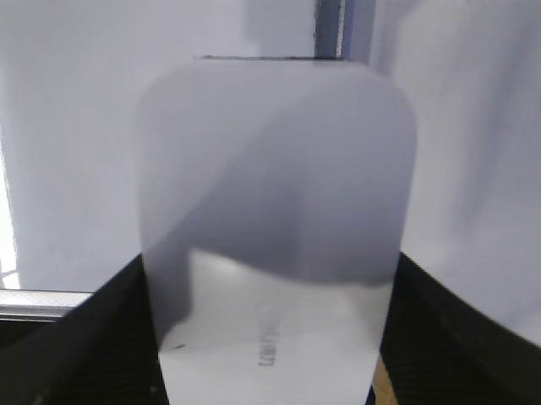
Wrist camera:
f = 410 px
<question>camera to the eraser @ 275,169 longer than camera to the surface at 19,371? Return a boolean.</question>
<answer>True</answer>
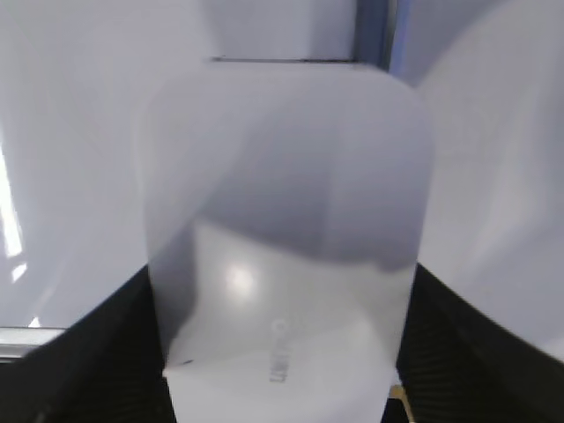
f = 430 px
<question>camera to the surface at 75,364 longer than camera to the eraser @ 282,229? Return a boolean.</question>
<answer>False</answer>
